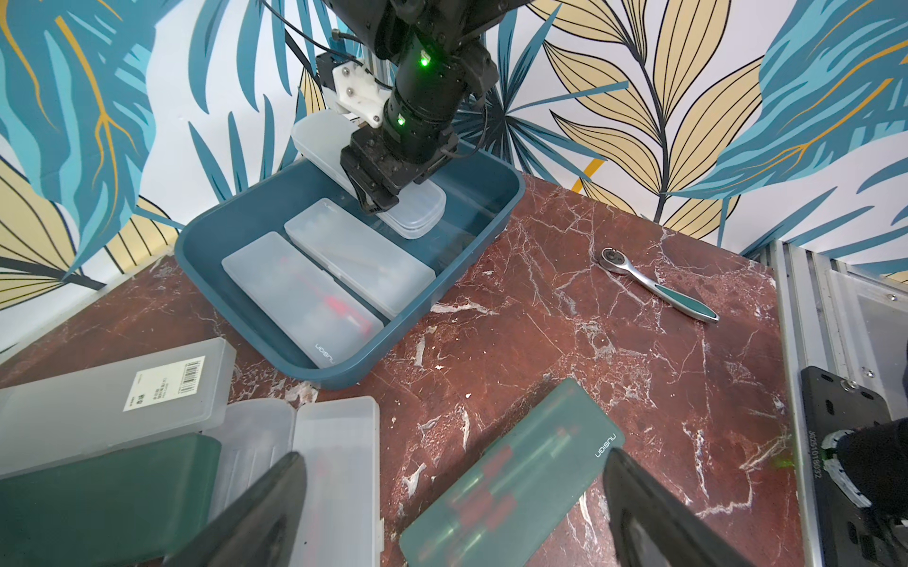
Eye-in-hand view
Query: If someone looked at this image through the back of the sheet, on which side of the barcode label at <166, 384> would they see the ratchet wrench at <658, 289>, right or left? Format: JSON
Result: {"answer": "left"}
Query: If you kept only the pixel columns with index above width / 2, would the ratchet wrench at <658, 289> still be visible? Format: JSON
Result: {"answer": "yes"}
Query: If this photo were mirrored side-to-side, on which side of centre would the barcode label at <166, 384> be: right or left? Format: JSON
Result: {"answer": "right"}
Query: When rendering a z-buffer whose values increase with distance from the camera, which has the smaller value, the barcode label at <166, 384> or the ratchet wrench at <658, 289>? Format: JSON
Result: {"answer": "the barcode label"}
